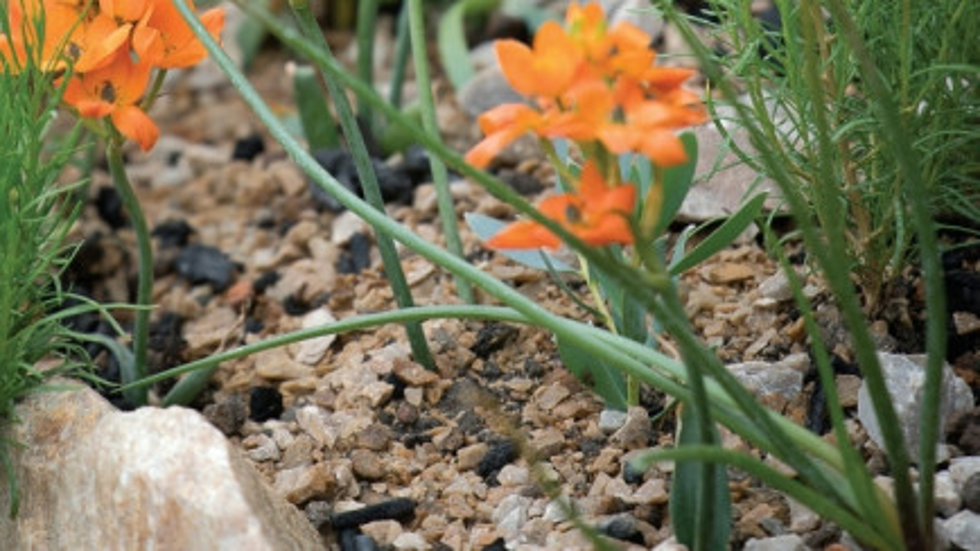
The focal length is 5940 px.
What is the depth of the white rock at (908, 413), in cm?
113.0
